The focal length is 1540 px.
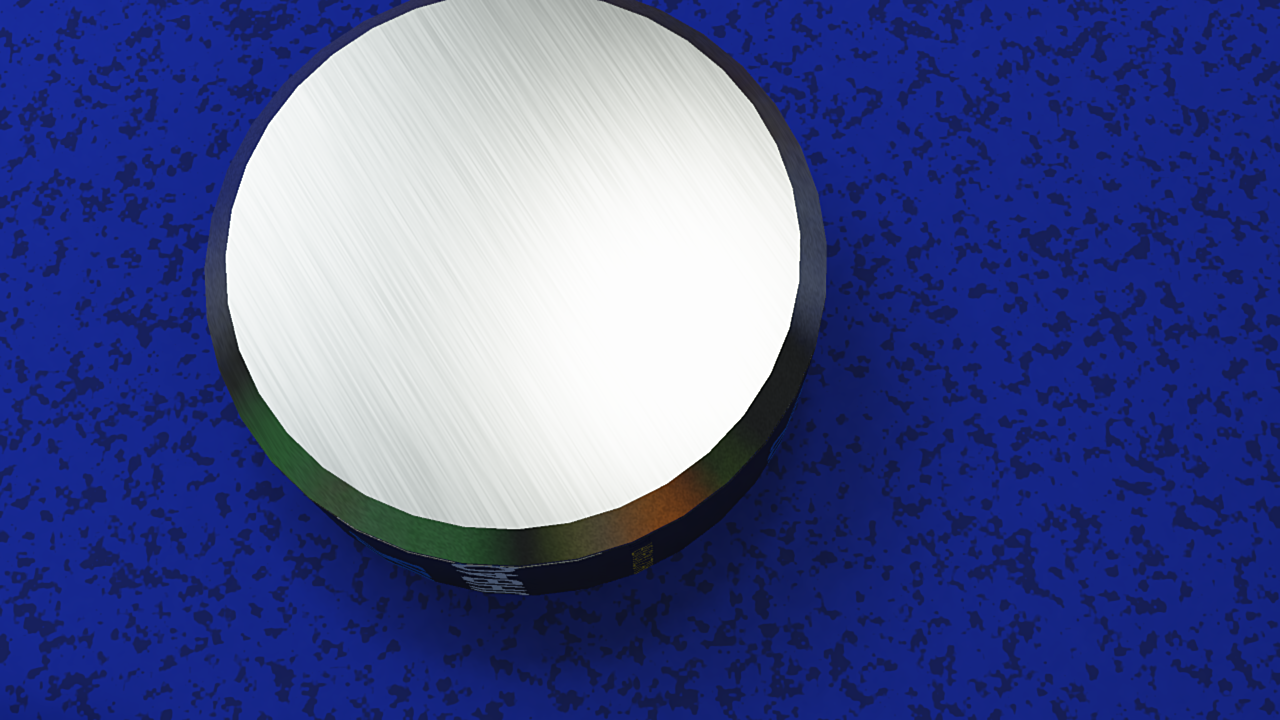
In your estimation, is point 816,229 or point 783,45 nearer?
point 816,229

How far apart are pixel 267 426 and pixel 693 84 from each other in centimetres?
7.4

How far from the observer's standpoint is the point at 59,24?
0.842ft

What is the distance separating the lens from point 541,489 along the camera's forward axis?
19.7 centimetres

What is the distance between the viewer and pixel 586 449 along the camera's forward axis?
19.9 centimetres

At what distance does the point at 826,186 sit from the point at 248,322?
95 mm

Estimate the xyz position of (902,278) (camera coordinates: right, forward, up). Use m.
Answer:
(0.041, 0.242, 0.013)

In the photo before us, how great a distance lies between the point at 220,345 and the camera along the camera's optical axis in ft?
0.68

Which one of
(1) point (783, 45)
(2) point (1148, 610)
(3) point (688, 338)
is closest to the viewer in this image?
(3) point (688, 338)

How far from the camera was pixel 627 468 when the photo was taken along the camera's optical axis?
0.649 feet

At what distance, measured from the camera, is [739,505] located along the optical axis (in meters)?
0.23

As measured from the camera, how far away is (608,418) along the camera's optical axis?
0.655 ft

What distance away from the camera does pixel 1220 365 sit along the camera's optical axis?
0.24 meters

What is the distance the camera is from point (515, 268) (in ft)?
0.68

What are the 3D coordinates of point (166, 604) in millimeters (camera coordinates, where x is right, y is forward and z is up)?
(-70, 229, -36)

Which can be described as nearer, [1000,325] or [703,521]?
[703,521]

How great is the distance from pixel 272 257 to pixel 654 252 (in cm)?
5.1

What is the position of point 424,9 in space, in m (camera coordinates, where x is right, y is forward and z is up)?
(-0.030, 0.217, 0.049)

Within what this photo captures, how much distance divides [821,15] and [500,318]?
0.09 metres

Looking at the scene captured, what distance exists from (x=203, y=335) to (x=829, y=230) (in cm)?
10.0

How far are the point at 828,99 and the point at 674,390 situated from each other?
73 millimetres

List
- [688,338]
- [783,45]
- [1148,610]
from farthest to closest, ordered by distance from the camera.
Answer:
[783,45]
[1148,610]
[688,338]

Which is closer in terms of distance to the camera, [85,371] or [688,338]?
[688,338]
